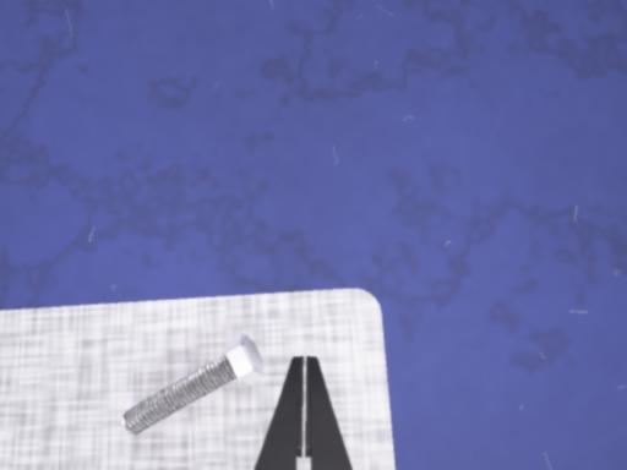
Question: Compute the x-y correction (tool frame, no approach) needed to point the gripper at the bolt at 197,384.
(A) right by 3.8 cm, down by 1.2 cm
(B) left by 3.8 cm, down by 1.2 cm
Answer: (B)

Question: The spot at 461,6, relative to the gripper: left side or right side?
(A) right
(B) left
Answer: (A)

Question: Looking down from my wrist, is the spot at 539,316 off to my left?
(A) Yes
(B) No
Answer: (B)

